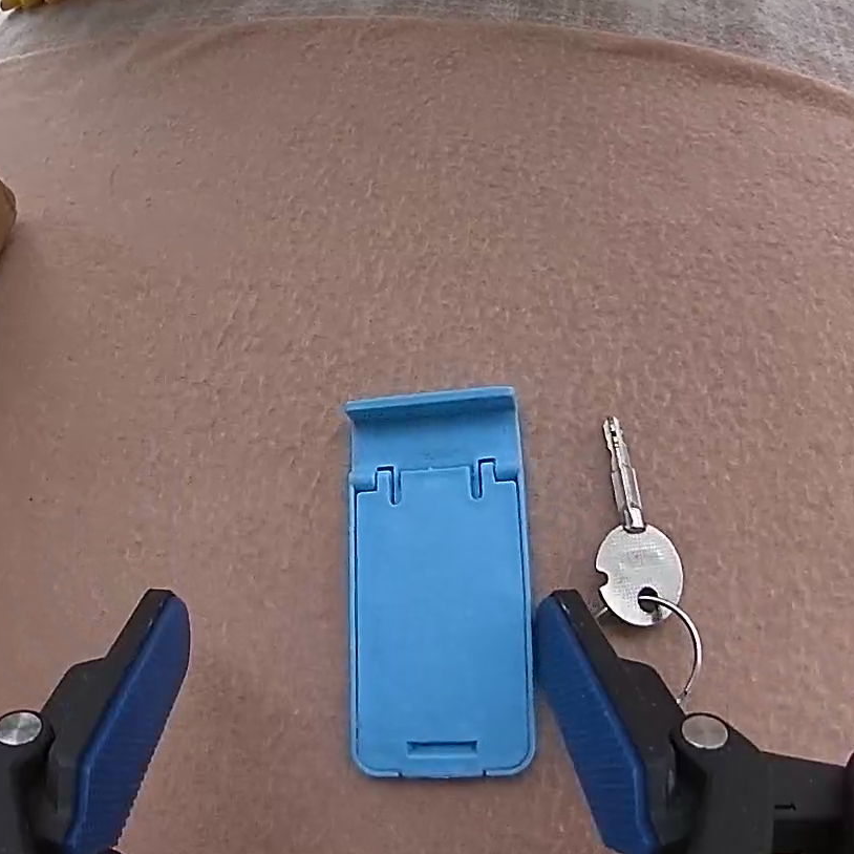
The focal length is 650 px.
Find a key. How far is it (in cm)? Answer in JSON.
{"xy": [638, 563], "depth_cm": 11.6}
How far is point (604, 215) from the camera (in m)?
0.14
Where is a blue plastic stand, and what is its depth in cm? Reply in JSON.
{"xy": [440, 539], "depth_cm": 12.6}
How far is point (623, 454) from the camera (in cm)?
12.5
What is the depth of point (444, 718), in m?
0.12
